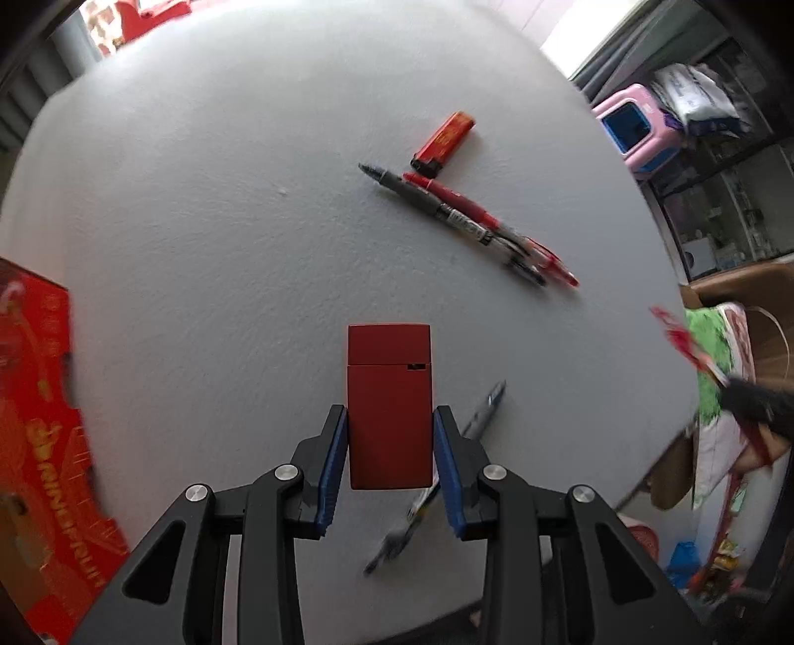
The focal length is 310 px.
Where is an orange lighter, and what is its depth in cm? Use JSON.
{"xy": [444, 144], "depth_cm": 16.6}
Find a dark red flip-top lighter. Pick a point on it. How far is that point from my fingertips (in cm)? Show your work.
Where the fingertips would meet: at (390, 418), depth ≈ 13.1 cm
Dark red flip-top lighter: at (388, 397), depth ≈ 11.5 cm
Forward = object depth - fingertip depth = 11.5 - 13.1 = -1.6 cm
Right of the fingertips ≈ 0.0 cm
Down from the fingertips ≈ -1.2 cm
Total distance = √(forward² + right² + down²) = √((-1.6)² + 0.0² + (-1.2)²) = 2.0 cm
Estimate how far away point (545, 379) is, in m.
0.167
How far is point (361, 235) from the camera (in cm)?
15.5
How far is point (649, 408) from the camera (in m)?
0.188
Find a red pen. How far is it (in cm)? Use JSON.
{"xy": [477, 214], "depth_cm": 16.3}
